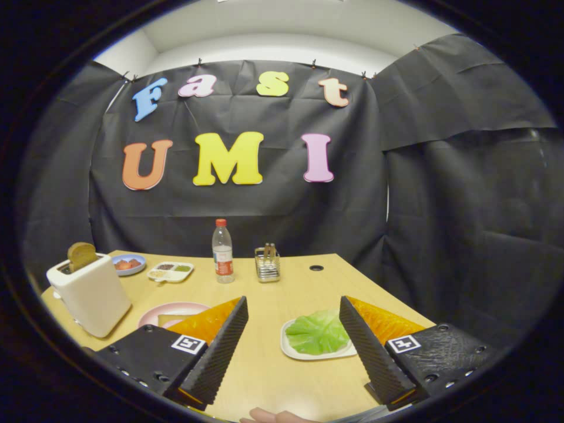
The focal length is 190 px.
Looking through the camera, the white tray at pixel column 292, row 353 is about 0.244 meters away.
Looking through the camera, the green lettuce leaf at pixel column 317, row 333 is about 0.300 meters away.
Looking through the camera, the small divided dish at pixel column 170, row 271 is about 0.555 meters away.
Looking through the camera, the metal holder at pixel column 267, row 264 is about 0.594 meters away.
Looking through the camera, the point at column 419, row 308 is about 0.618 meters away.
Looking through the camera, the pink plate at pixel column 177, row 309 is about 0.337 meters away.
